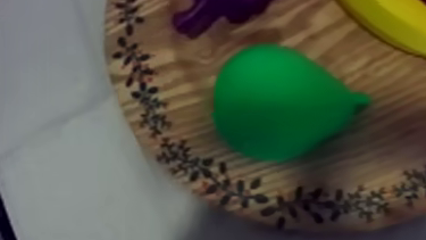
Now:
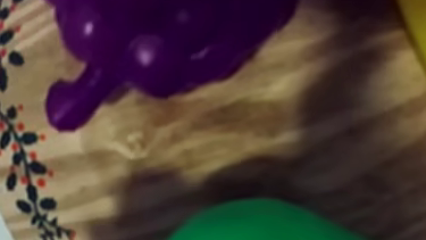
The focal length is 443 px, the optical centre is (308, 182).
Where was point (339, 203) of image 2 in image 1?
hidden
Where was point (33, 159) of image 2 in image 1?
[146, 67]
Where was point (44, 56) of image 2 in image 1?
[157, 17]
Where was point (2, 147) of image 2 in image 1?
[125, 64]
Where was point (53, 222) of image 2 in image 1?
[155, 100]
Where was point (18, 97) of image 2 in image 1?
[140, 38]
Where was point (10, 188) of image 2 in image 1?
[128, 85]
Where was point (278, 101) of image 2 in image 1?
[277, 28]
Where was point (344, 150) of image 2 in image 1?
[310, 45]
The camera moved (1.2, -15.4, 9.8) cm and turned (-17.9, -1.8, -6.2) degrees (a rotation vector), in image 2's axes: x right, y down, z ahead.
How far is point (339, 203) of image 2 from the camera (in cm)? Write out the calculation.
Match in image 1: hidden, so can't triangulate
Depth: about 13.6 cm
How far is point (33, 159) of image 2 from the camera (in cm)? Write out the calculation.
Match in image 1: (146, 67)
Lens distortion: too large to triangulate
Depth: about 13.2 cm
